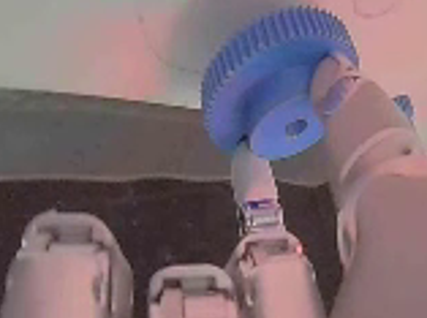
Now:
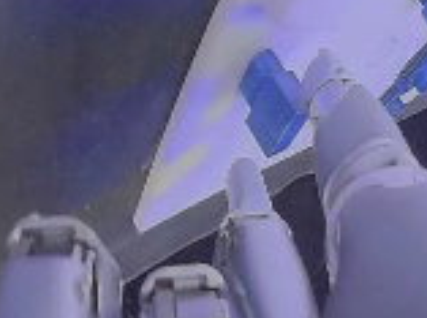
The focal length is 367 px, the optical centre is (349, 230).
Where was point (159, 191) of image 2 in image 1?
out of view
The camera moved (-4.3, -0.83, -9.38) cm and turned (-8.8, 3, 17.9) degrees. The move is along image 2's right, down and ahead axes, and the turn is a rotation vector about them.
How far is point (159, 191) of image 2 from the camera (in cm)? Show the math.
In image 1: out of view, so can't triangulate
Depth by eye ≈ 15.0 cm
